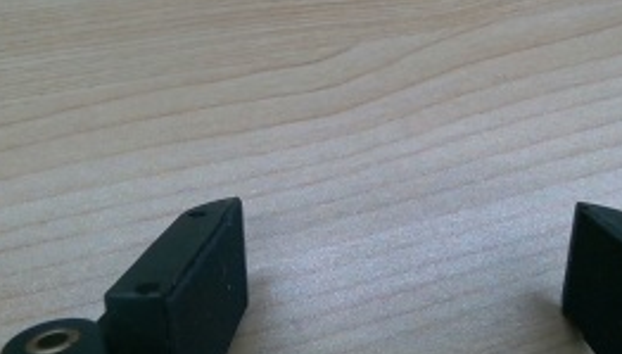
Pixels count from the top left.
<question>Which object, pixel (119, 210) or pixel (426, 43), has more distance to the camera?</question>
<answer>Pixel (426, 43) sits farther back.</answer>
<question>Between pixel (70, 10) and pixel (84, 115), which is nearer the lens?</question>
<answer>The nearer one is pixel (84, 115).</answer>
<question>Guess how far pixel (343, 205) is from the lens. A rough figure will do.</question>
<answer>Its depth is about 12 centimetres.</answer>
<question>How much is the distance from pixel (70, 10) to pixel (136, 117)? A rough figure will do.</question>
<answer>approx 5 centimetres</answer>
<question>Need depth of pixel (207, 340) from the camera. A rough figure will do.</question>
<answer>About 8 centimetres from the camera.</answer>
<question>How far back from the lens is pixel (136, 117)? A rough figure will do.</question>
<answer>Roughly 14 centimetres.</answer>
